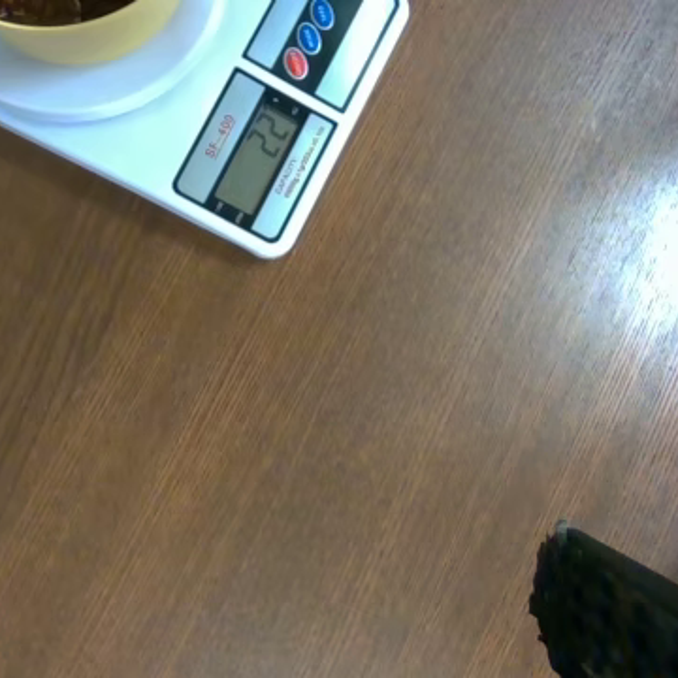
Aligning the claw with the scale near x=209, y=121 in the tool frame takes 24mm left and 38mm up.
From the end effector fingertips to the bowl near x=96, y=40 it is 220mm.
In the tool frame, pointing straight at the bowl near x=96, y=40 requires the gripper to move up.
